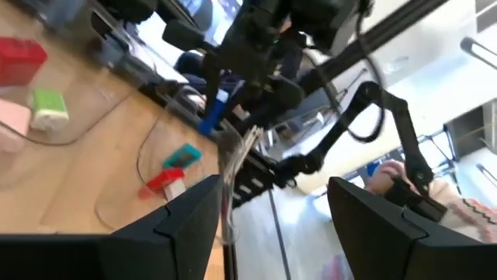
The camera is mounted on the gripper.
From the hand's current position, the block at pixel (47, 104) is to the left.
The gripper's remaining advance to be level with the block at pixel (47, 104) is 19.7 centimetres.
